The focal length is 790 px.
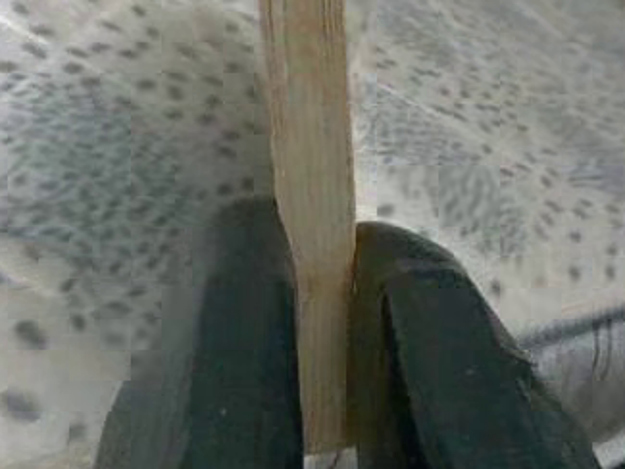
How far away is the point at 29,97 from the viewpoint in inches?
8.62

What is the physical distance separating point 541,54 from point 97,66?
1.175ft

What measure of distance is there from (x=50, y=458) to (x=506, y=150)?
0.275 meters

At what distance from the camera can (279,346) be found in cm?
6.9

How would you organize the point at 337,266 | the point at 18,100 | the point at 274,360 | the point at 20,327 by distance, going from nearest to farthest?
1. the point at 274,360
2. the point at 337,266
3. the point at 20,327
4. the point at 18,100

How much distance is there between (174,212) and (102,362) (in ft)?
0.190

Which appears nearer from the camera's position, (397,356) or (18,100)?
(397,356)

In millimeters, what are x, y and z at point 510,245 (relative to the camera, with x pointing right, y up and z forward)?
(75, -4, 302)

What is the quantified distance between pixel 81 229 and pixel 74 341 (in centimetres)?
3.5

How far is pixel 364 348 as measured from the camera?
81 millimetres

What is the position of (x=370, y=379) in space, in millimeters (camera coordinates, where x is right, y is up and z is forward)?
(5, -14, 76)

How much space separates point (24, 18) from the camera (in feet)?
0.805

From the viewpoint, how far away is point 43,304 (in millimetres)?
170

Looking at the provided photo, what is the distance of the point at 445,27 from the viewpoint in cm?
45.6

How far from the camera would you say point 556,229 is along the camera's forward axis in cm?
33.1

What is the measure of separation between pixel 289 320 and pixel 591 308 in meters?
0.251

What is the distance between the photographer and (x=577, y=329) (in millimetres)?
286

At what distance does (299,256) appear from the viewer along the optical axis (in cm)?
9.1

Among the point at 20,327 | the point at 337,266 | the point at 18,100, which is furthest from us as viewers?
the point at 18,100

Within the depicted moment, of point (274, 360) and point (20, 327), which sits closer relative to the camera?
point (274, 360)

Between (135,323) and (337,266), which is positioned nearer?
(337,266)

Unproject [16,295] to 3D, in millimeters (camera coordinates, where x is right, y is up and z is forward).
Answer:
(-64, -13, 167)

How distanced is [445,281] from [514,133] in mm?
322
